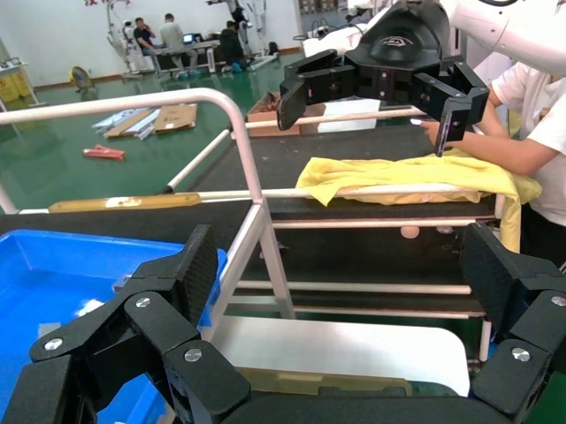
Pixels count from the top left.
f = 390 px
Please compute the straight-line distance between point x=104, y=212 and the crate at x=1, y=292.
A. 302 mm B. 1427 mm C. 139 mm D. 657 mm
A
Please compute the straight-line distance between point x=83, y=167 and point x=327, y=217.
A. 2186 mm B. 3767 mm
B
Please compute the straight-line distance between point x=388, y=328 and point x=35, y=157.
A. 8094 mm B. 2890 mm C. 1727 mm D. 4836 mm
D
